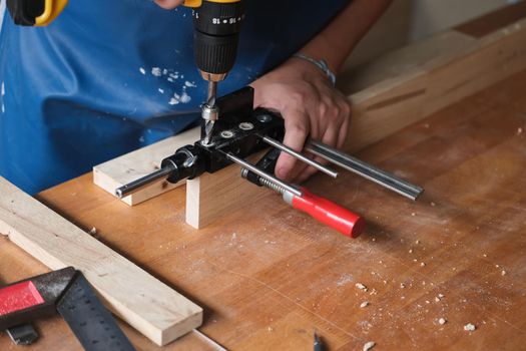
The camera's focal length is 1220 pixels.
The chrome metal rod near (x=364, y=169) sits 137 centimeters from the camera.
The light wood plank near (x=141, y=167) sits 141 centimeters from the camera.
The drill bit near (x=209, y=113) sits 132 centimeters from the camera.
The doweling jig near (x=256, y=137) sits 138 centimeters from the camera.
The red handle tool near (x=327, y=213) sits 133 centimeters from the camera.
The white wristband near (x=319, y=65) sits 159 centimeters from the camera.
